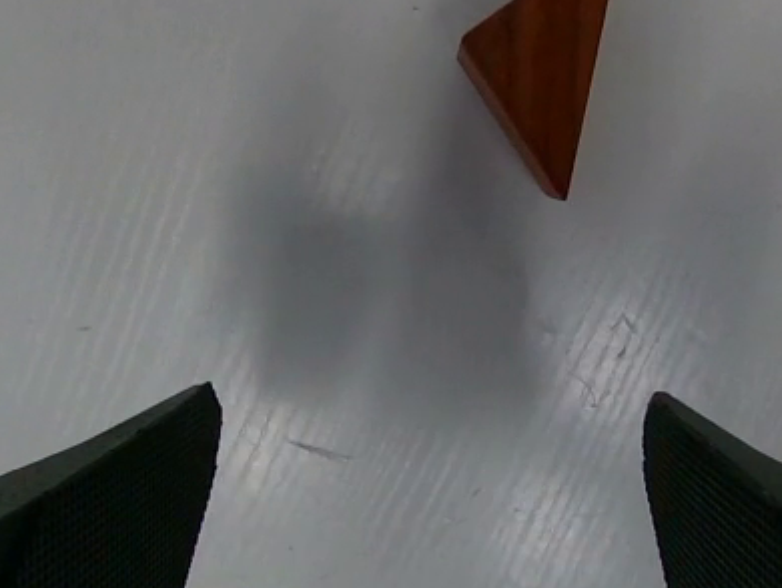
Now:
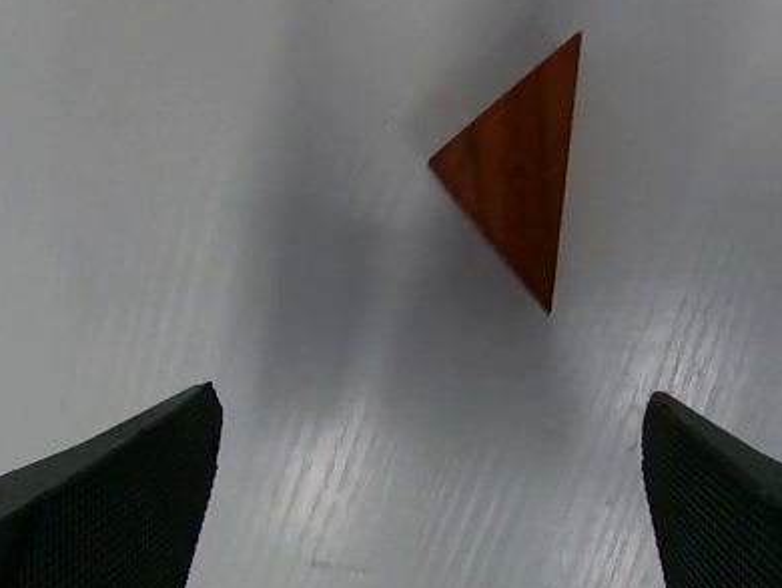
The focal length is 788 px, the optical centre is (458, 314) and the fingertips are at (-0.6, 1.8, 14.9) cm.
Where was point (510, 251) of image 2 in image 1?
[533, 134]
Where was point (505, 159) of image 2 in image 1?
[539, 42]
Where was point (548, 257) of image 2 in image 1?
[569, 144]
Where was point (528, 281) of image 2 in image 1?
[547, 169]
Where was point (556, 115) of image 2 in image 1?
[590, 5]
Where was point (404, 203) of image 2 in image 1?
[426, 94]
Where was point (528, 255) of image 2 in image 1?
[551, 139]
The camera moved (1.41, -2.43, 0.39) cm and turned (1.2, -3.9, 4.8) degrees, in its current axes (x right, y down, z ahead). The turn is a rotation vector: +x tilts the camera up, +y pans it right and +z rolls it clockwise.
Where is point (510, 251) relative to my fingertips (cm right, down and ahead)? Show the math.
Same point in image 1: (533, 134)
Lens distortion: small
Corrected for the turn = (533, 134) rotated by (-1.2, 3.9, -4.8) degrees = (572, 142)
Shift in y = 142 − 251 = -109 px
Pixels from centre = 142 − 314 = -172 px
Depth = (focal length × move down − pixels from centre × move ahead) / shift = (788 × (-2.43) − (-172) × 0.39) / (-109) = (-1914.84 − (-67.08)) / (-109) = -1847.76 / (-109) = 17.0 cm
Right of the camera = (x − centre x) × depth / focal length = (510 − 458) × 17.0 / 788 = 1.1 cm
Down from the camera = (y − centre y) × depth / focal length = (251 − 314) × 17.0 / 788 = -1.4 cm
From the fingertips = (right, down, depth) − fingertips = (1.1, -1.4, 17.0) − (-0.6, 1.8, 14.9) = (1.7, -3.2, 2.1) cm
Would closing now pinch that exact spot? no
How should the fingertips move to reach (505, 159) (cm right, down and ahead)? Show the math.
Same point in image 1: (539, 42)
Lens distortion: small
Corrected for the turn = (539, 42) rotated by (-1.2, 3.9, -4.8) degrees = (570, 50)
Shift in y = 50 − 159 = -109 px
Pixels from centre = 50 − 314 = -264 px
Depth = (focal length × move down − pixels from centre × move ahead) / shift = (788 × (-2.43) − (-264) × 0.39) / (-109) = (-1914.84 − (-102.96)) / (-109) = -1811.88 / (-109) = 16.6 cm
Right of the camera = (x − centre x) × depth / focal length = (505 − 458) × 16.6 / 788 = 1.0 cm
Down from the camera = (y − centre y) × depth / focal length = (159 − 314) × 16.6 / 788 = -3.3 cm
From the fingertips = (right, down, depth) − fingertips = (1.0, -3.3, 16.6) − (-0.6, 1.8, 14.9) = (1.6, -5.1, 1.7) cm
Would closing now pinch that exact spot? no
